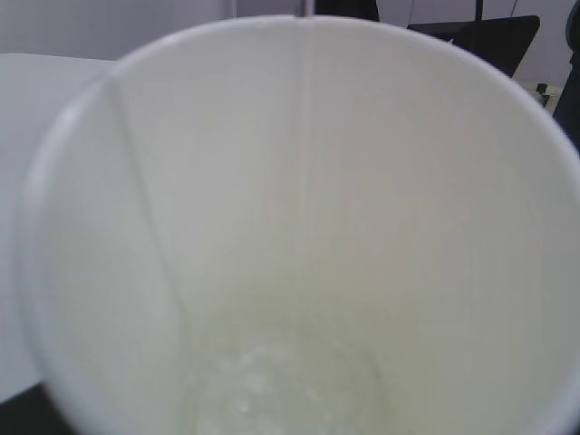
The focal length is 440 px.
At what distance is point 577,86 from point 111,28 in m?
0.795

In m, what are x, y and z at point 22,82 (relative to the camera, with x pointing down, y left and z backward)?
(-0.148, 0.331, -0.555)

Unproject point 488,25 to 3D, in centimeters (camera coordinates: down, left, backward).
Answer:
(-42.1, -47.2, -106.9)

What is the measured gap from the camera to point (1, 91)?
532mm

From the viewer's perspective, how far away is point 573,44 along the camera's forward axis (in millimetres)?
372

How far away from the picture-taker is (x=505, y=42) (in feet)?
3.626

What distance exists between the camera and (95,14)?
817 mm

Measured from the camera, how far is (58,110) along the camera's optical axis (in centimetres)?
50.7

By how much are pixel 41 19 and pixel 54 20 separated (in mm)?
28

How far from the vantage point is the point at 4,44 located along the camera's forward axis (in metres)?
0.645

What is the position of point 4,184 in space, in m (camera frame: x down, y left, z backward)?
(-0.016, 0.250, -0.393)

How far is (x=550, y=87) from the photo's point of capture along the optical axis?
211.1cm

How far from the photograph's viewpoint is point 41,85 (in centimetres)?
55.2

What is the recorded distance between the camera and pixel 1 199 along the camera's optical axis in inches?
14.84
